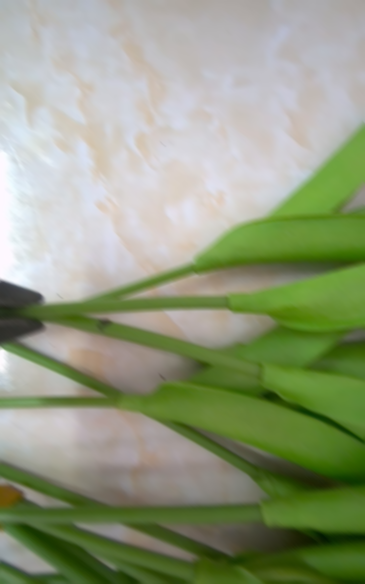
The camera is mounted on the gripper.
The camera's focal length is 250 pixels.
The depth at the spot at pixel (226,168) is 0.12 m.
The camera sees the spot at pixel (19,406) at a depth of 0.11 m.
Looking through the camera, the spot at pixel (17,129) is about 0.13 m away.
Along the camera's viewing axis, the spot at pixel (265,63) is 0.13 m out.
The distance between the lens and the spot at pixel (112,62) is 0.13 m.
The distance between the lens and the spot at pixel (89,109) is 0.13 m.
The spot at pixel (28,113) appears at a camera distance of 0.13 m.
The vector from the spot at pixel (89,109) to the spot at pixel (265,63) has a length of 0.08 m.
